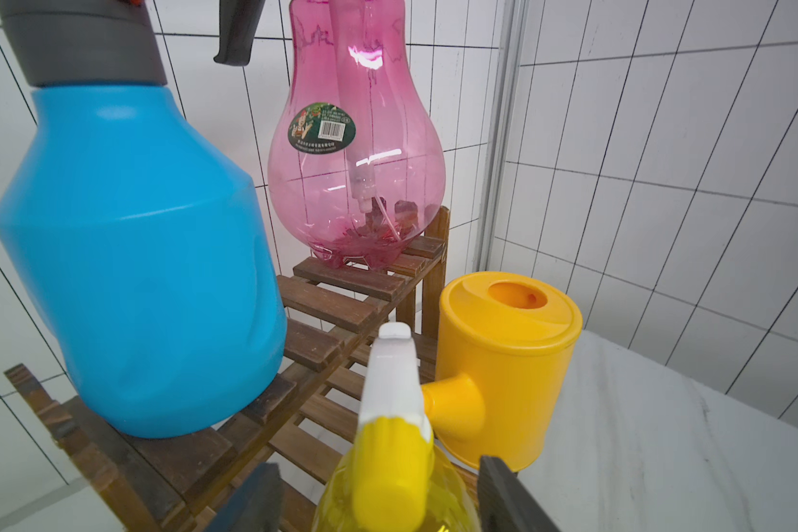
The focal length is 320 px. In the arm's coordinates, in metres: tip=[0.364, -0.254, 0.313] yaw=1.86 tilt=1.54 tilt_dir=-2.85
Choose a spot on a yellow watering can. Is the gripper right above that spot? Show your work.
Yellow watering can: at (509, 319)
Where the gripper would land: (366, 472)
Gap right in the picture: about 0.096 m
Gap up in the picture: about 0.124 m
Picture right, in the arm's axes = (cos(yaw), sin(yaw)) = (cos(1.86), sin(1.86)) = (-0.285, 0.958)
Picture up, in the arm's axes = (-sin(yaw), cos(yaw)) = (-0.958, -0.285)
Move = gap right * picture right + gap up * picture up = 0.096 * (-0.285, 0.958) + 0.124 * (-0.958, -0.285) = (-0.146, 0.057) m
Target = tip + move = (0.364, -0.254) + (-0.146, 0.057) = (0.218, -0.197) m
Distance to move = sqrt((-0.146)^2 + 0.057^2) = 0.157 m
Lined up (within 0.02 m)? 0.157 >= 0.02, so no
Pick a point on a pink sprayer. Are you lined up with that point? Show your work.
Pink sprayer: at (358, 173)
Where the gripper would land: (366, 472)
Gap right in the picture: about -0.003 m
Gap up in the picture: about 0.155 m
Picture right, in the arm's axes = (cos(yaw), sin(yaw)) = (cos(1.86), sin(1.86)) = (-0.285, 0.958)
Picture up, in the arm's axes = (-sin(yaw), cos(yaw)) = (-0.958, -0.285)
Move = gap right * picture right + gap up * picture up = -0.003 * (-0.285, 0.958) + 0.155 * (-0.958, -0.285) = (-0.148, -0.047) m
Target = tip + move = (0.364, -0.254) + (-0.148, -0.047) = (0.216, -0.301) m
Distance to move = sqrt((-0.148)^2 + (-0.047)^2) = 0.155 m
Lined up (within 0.02 m)? 0.155 >= 0.02, so no
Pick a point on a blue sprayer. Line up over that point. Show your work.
Blue sprayer: at (127, 221)
Where the gripper would land: (366, 472)
Gap right in the picture: about -0.072 m
Gap up in the picture: about 0.039 m
Picture right, in the arm's axes = (cos(yaw), sin(yaw)) = (cos(1.86), sin(1.86)) = (-0.285, 0.958)
Picture up, in the arm's axes = (-sin(yaw), cos(yaw)) = (-0.958, -0.285)
Move = gap right * picture right + gap up * picture up = -0.072 * (-0.285, 0.958) + 0.039 * (-0.958, -0.285) = (-0.017, -0.080) m
Target = tip + move = (0.364, -0.254) + (-0.017, -0.080) = (0.347, -0.334) m
Distance to move = sqrt((-0.017)^2 + (-0.080)^2) = 0.082 m
Lined up before moving (within 0.02 m)? 0.082 >= 0.02, so no
